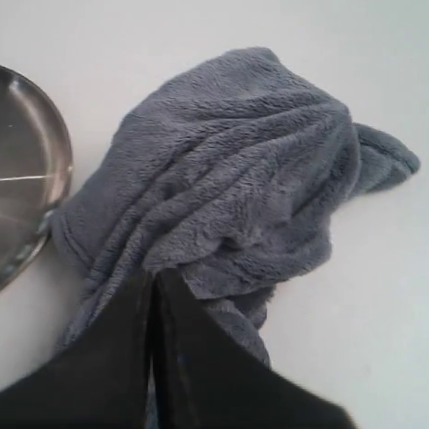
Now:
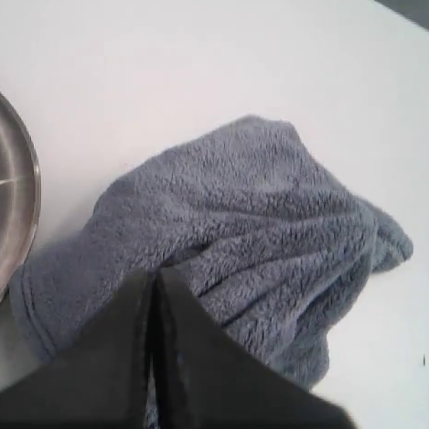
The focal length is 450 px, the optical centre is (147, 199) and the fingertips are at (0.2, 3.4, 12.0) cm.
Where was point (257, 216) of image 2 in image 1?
[241, 118]
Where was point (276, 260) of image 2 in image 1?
[256, 144]
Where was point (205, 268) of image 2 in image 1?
[197, 158]
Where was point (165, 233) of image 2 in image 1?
[164, 142]
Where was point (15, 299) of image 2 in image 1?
[55, 233]
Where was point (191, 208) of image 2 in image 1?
[184, 120]
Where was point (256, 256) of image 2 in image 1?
[239, 142]
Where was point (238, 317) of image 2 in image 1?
[226, 190]
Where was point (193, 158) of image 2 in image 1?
[184, 83]
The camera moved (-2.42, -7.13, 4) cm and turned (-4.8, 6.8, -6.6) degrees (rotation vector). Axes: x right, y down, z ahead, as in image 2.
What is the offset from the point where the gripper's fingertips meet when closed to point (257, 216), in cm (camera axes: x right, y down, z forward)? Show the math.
In image 1: (241, 118)
Lens distortion: small
Without the rotation = (241, 118) rotated by (4.8, -6.8, 6.6) degrees = (198, 89)
Shift in y = 89 - 216 = -127 px
Pixels from centre = 89 - 199 = -110 px
Depth = (focal length * move down - pixels from centre * move ahead) / shift = (450 * (-7.13) - (-110) * 4) / (-127) = (-3208.5 - (-440)) / (-127) = -2768.5 / (-127) = 21.8 cm
Right of the camera = (x - centre x) * depth / focal length = (257 - 147) * 21.8 / 450 = 5.3 cm
Down from the camera = (y - centre y) * depth / focal length = (216 - 199) * 21.8 / 450 = 0.8 cm
Offset = (right, down, depth) - fingertips = (5.3, 0.8, 21.8) - (0.2, 3.4, 12.0) = (5.1, -2.6, 9.8) cm
Between the fingers? no
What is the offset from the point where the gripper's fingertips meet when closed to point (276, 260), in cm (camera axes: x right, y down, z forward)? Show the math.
In image 1: (256, 144)
Lens distortion: small
Without the rotation = (256, 144) rotated by (4.8, -6.8, 6.6) degrees = (210, 117)
Shift in y = 117 - 260 = -143 px
Pixels from centre = 117 - 199 = -82 px
Depth = (focal length * move down - pixels from centre * move ahead) / shift = (450 * (-7.13) - (-82) * 4) / (-143) = (-3208.5 - (-328)) / (-143) = -2880.5 / (-143) = 20.1 cm
Right of the camera = (x - centre x) * depth / focal length = (276 - 147) * 20.1 / 450 = 5.8 cm
Down from the camera = (y - centre y) * depth / focal length = (260 - 199) * 20.1 / 450 = 2.7 cm
Offset = (right, down, depth) - fingertips = (5.8, 2.7, 20.1) - (0.2, 3.4, 12.0) = (5.6, -0.7, 8.1) cm
Between the fingers? no
